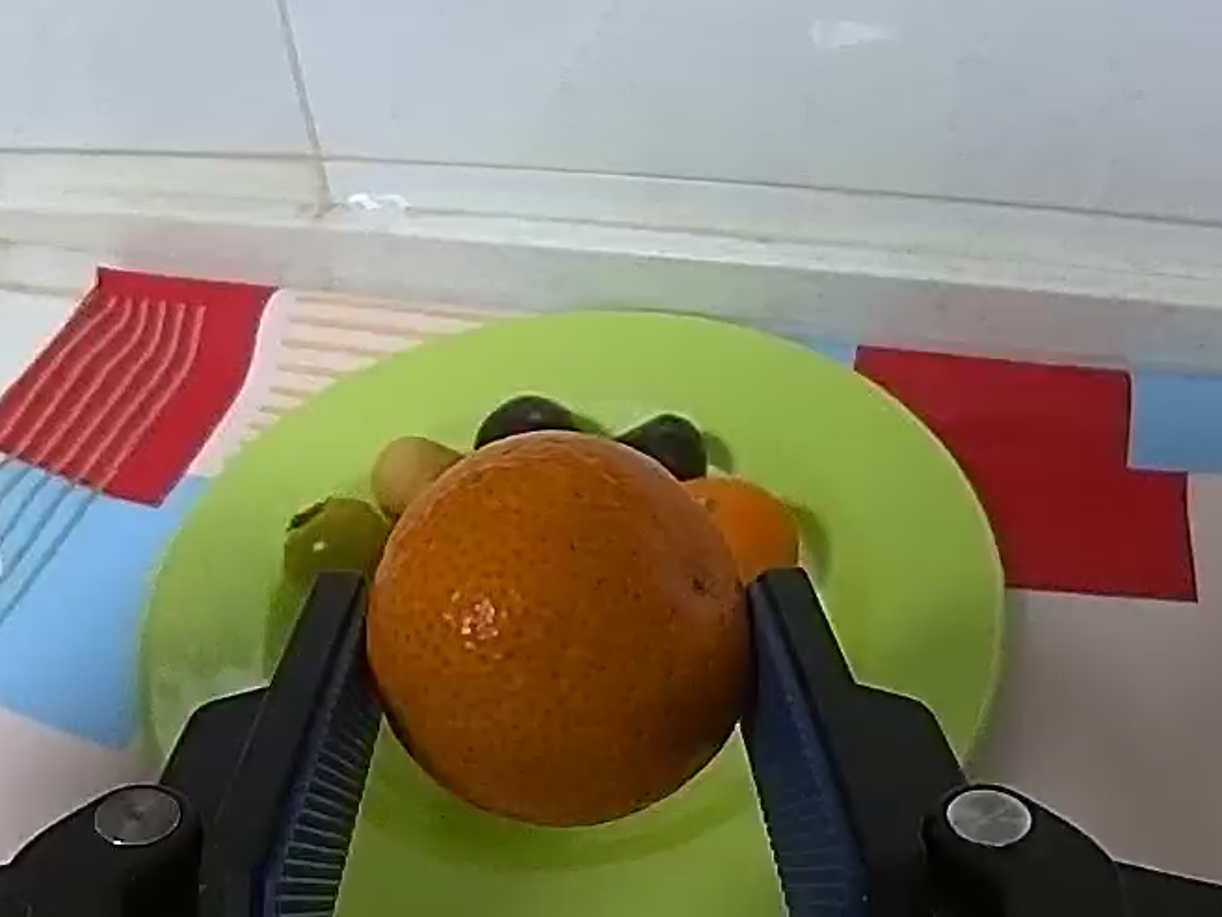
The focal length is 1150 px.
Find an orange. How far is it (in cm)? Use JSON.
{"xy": [557, 620], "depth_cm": 10.0}
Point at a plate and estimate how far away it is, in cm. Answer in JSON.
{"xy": [464, 897], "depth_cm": 21.9}
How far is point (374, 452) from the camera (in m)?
0.337
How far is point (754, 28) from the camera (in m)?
0.319
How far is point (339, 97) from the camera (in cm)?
38.1
